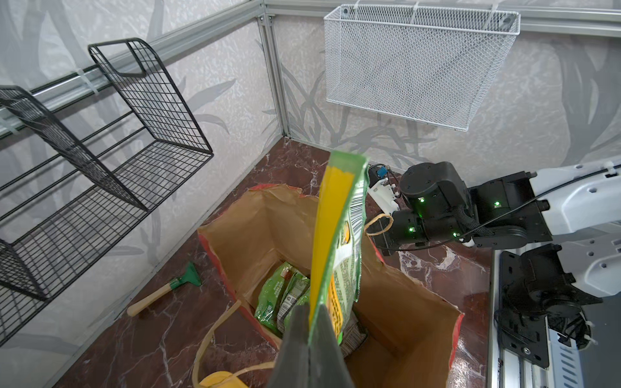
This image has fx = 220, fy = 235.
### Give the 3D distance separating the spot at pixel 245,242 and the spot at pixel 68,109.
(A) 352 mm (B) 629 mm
A

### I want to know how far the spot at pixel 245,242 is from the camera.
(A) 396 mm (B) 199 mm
A

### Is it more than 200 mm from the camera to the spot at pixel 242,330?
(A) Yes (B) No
A

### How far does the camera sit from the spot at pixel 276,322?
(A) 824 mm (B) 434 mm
B

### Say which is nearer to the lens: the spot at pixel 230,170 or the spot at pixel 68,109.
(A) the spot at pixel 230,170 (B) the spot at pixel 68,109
B

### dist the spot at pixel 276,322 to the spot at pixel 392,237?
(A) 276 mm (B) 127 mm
A

